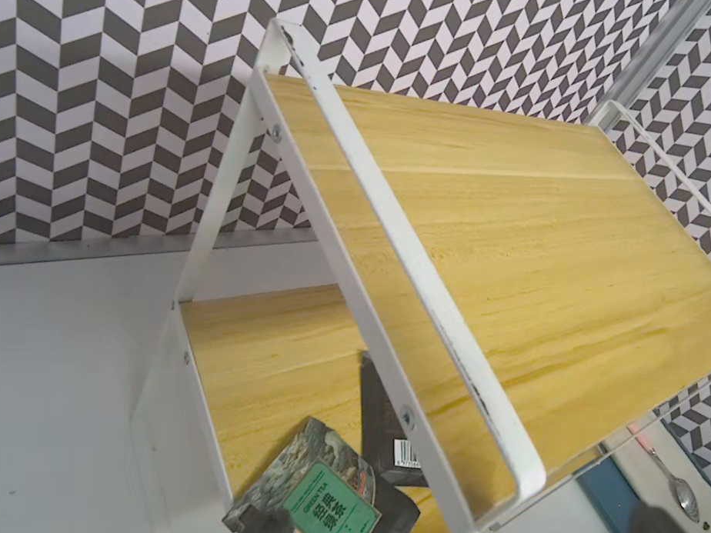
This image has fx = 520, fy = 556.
Is point (165, 509) in front of point (671, 115), as seen from the camera? (Y/N)
Y
Depth of point (262, 171) minus depth of point (384, 213)? A rough figure will do.
Estimated 41 centimeters.
Say whether point (535, 465) is located less than 6 centimeters from the camera that shot this. (Y/N)
N
Which is at less depth: point (242, 230) or point (157, 19)?
Looks like point (157, 19).
What's the as-the-crow-flies distance from point (262, 171) to point (384, 213)? A rough figure will do.
Approximately 43 centimeters.
